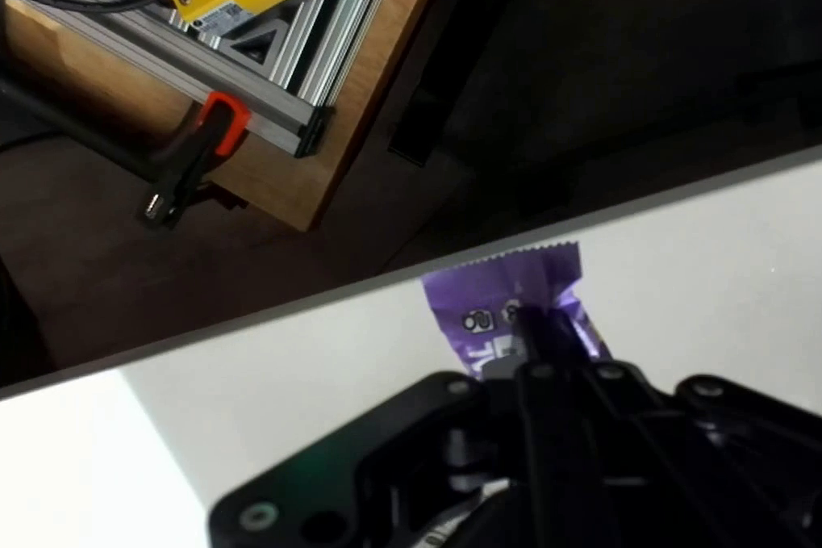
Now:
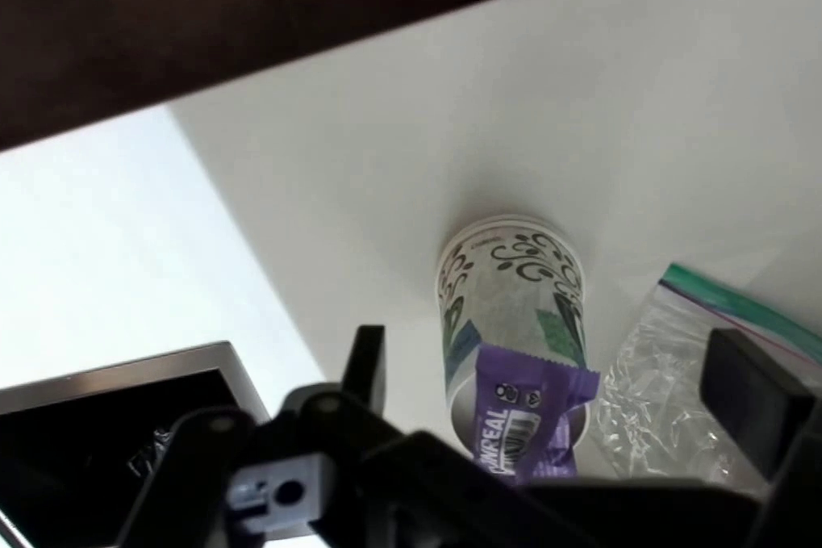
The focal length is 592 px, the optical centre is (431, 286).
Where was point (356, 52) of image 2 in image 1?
[278, 324]
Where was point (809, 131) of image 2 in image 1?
hidden
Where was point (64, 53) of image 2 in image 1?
[110, 235]
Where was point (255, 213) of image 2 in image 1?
[195, 459]
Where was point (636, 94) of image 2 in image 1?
hidden
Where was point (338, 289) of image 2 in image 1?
hidden
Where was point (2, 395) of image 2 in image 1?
out of view
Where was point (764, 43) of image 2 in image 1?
[647, 314]
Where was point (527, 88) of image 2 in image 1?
[434, 352]
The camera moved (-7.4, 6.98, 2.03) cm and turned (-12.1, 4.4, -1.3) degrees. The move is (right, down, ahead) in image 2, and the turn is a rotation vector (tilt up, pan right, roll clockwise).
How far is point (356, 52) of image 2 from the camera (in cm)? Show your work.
In image 1: (278, 324)
Lens distortion: small
With the camera's turn undone = (278, 324) rotated by (12.1, -4.4, 1.3) degrees = (227, 194)
Shift in y = 194 - 52 = 142 px
Pixels from centre = 194 - 286 = -92 px
Depth = (focal length * move down - pixels from centre * move ahead) / shift = (592 * 6.98 - (-92) * 2.03) / 142 = (4132.16 - (-186.76)) / 142 = 4318.92 / 142 = 30.4 cm
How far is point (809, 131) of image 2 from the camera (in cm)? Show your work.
In image 1: hidden, so can't triangulate
Depth by eye ~ 30.5 cm
